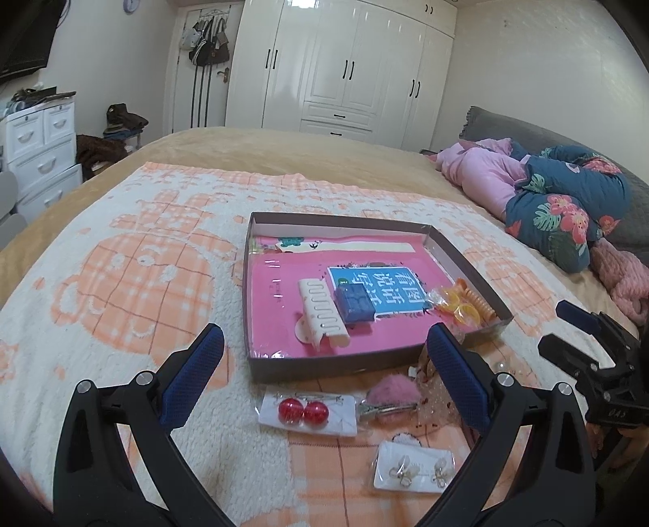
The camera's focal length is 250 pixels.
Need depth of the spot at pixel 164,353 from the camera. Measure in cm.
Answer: 17
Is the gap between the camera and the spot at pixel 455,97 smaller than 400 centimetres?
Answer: Yes
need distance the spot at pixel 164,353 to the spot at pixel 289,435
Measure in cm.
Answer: 12
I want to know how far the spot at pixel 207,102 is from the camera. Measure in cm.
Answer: 237
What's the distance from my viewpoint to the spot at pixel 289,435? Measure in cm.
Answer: 14
